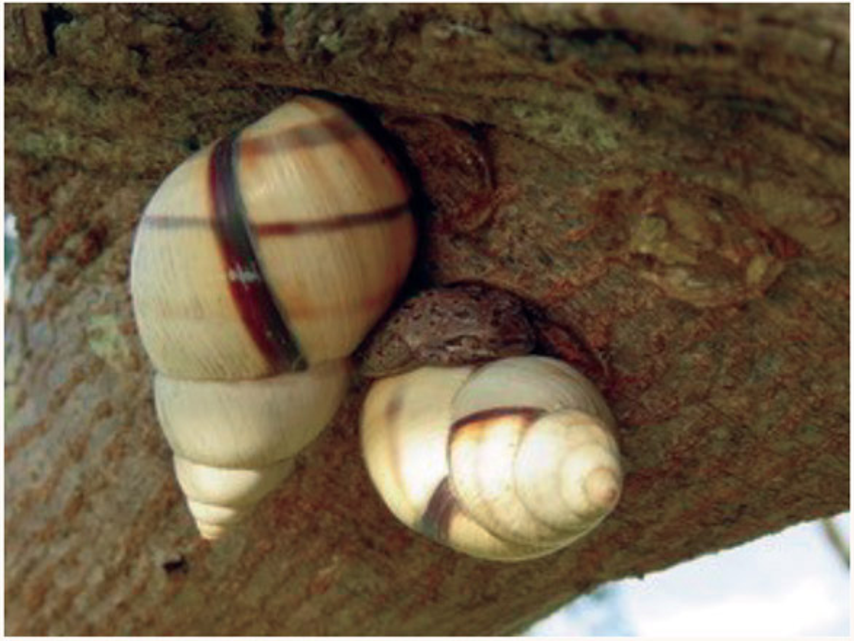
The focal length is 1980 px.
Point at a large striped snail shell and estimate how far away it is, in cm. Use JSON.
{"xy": [263, 293], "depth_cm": 21.8}
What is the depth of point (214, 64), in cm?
22.5
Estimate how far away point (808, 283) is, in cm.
20.7
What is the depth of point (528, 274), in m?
0.225
